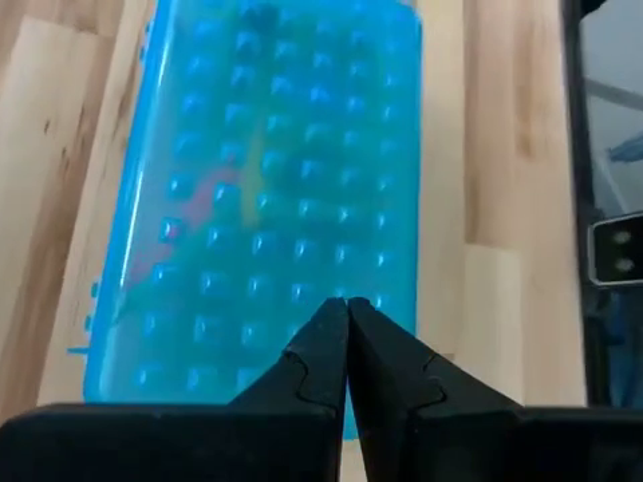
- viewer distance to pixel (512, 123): 30.5 centimeters
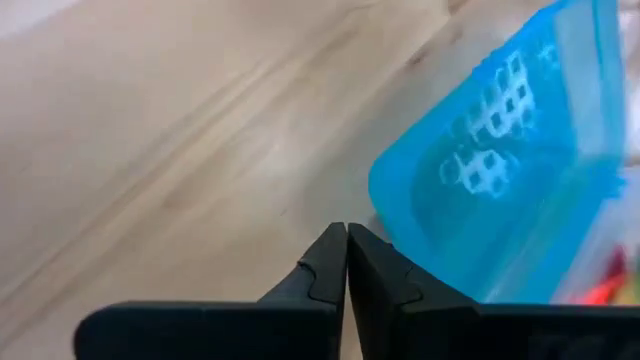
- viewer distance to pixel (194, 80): 11.6 centimeters
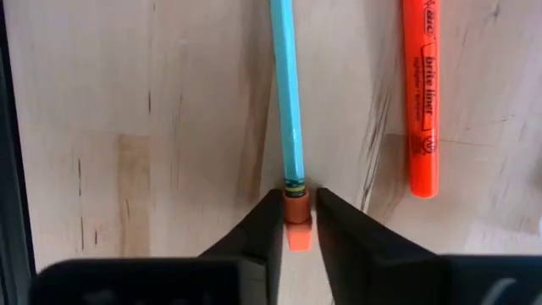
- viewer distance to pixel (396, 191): 10.4 centimeters
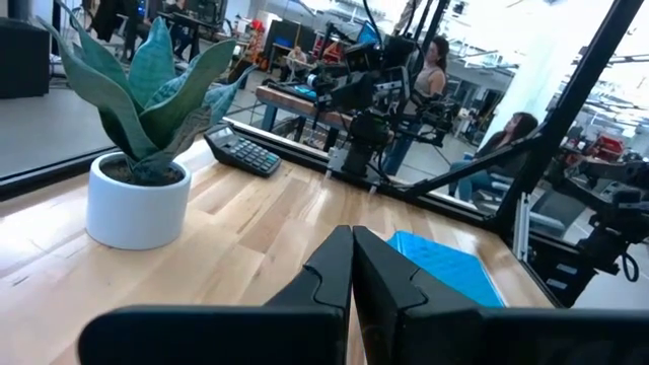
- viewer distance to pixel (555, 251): 73.8 centimeters
